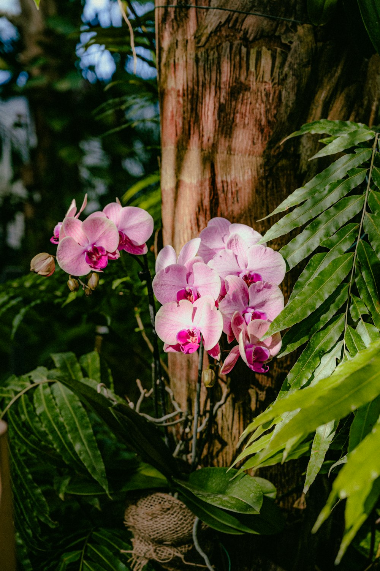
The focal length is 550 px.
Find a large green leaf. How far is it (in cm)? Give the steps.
Location: (324, 179)
Edges: (262, 219), (371, 149)
Apparent size = √((371 − 262)² + (219 − 149)²) = 130 px
Physical size ≈ 15.8 cm
Distance from the camera = focal length × physical size / apparent size = 550 × 15.8 / 130 = 66.8 cm
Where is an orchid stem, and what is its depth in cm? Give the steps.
Location: (156, 348)
Edges: (144, 254), (168, 446)
Apparent size = √((168 − 144)² + (446 − 254)²) = 193 px
Physical size ≈ 27.6 cm
Distance from the camera = focal length × physical size / apparent size = 550 × 27.6 / 193 = 78.7 cm
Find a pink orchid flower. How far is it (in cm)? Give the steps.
Location: (249, 262)
Edges: (214, 255), (285, 269)
Apparent size = √((285 − 214)² + (269 − 255)²) = 72 px
Physical size ≈ 8.8 cm
Distance from the camera = focal length × physical size / apparent size = 550 × 8.8 / 72 = 67.2 cm
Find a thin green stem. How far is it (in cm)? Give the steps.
Location: (357, 242)
Edges: (342, 359), (376, 133)
Apparent size = √((376 − 342)² + (359 − 133)²) = 229 px
Physical size ≈ 27.0 cm
Distance from the camera = focal length × physical size / apparent size = 550 × 27.0 / 229 = 64.8 cm
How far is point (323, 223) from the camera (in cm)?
65.7
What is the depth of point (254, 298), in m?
0.654
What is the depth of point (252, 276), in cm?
66.6
